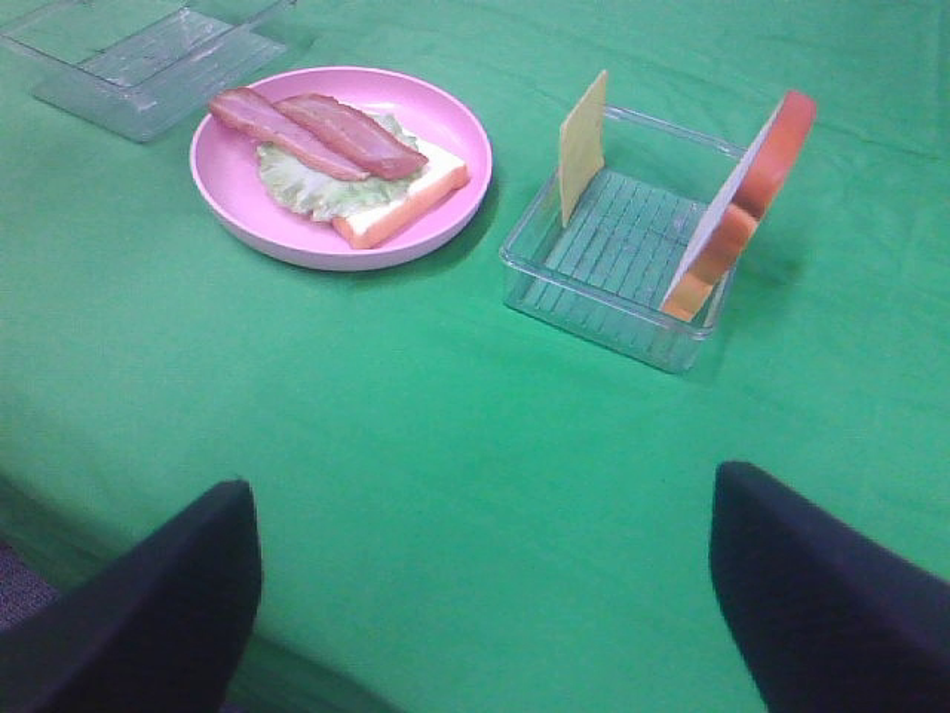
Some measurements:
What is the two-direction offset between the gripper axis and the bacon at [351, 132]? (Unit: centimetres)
left by 7.9 centimeters, then up by 1.4 centimeters
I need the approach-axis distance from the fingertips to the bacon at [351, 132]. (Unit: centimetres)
44.1 centimeters
